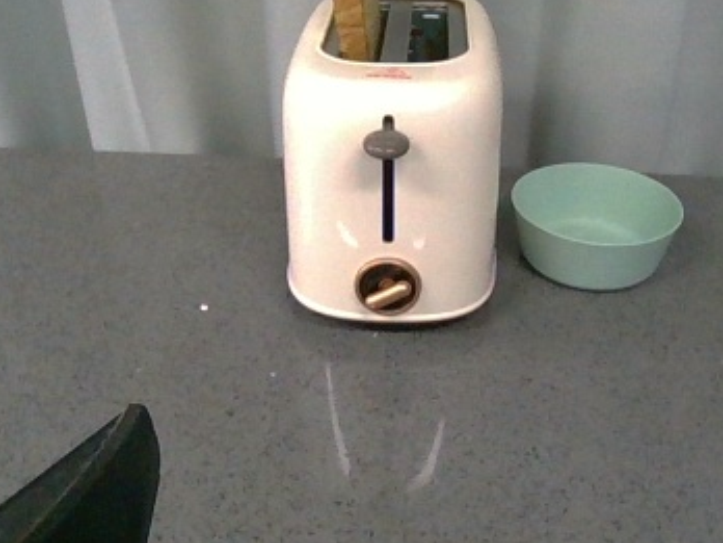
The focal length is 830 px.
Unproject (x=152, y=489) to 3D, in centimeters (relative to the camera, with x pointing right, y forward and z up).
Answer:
(-2.5, 10.2, -2.7)

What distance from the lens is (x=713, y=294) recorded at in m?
0.564

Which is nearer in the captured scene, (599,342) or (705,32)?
(599,342)

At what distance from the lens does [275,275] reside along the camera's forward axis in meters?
0.592

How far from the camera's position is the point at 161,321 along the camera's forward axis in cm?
54.8

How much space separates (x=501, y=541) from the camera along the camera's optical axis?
38.9 cm

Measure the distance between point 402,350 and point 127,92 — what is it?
0.370 metres

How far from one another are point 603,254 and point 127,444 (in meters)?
0.483

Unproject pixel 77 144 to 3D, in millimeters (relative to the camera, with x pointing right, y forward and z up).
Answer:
(-268, 799, 120)

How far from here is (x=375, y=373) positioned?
0.499 metres

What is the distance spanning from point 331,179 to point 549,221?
229mm

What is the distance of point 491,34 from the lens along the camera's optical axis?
53.1 centimetres

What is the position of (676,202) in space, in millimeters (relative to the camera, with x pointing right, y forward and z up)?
(224, 578, 49)

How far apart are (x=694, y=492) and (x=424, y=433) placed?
14.2 cm

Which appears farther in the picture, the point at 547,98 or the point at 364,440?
the point at 547,98

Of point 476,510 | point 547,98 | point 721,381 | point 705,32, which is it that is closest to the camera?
point 476,510

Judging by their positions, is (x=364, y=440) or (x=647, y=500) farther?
(x=364, y=440)

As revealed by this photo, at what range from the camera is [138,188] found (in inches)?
28.29

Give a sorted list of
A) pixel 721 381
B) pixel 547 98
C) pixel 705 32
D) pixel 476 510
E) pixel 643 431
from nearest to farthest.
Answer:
1. pixel 476 510
2. pixel 643 431
3. pixel 721 381
4. pixel 705 32
5. pixel 547 98

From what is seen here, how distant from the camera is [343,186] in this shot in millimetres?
469

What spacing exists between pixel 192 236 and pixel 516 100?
30.4cm

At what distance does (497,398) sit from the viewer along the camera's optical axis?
0.476 m

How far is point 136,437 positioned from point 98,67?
0.686 meters
